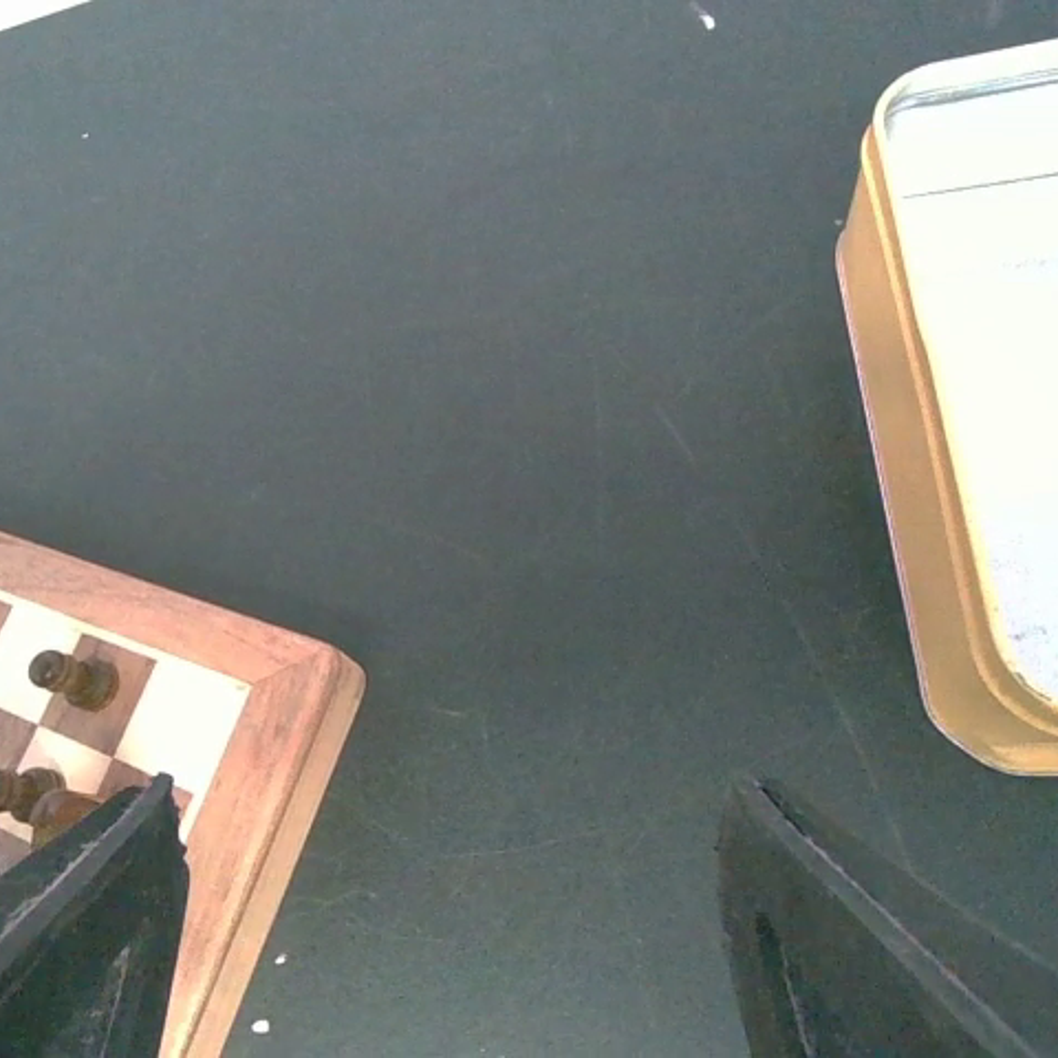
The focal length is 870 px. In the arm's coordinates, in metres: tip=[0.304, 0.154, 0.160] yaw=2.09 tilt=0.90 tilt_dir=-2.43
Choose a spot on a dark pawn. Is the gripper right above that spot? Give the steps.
Dark pawn: at (84, 682)
Where the gripper would land: (580, 883)
Error right in the image ≈ -0.135 m
Error up in the image ≈ 0.053 m
Image right, in the arm's axes = (cos(yaw), sin(yaw)) = (cos(2.09), sin(2.09)) = (-0.496, 0.868)
Image up, in the arm's axes = (-sin(yaw), cos(yaw)) = (-0.868, -0.496)
Move = error right × image right + error up × image up = -0.135 × (-0.496, 0.868) + 0.053 × (-0.868, -0.496) = (0.021, -0.143) m
Target = tip + move = (0.304, 0.154) + (0.021, -0.143) = (0.325, 0.011) m
Length of the move = √(0.021² + (-0.143)²) = 0.145 m
Lined up (within 0.02 m)? 0.145 ≥ 0.02, so no
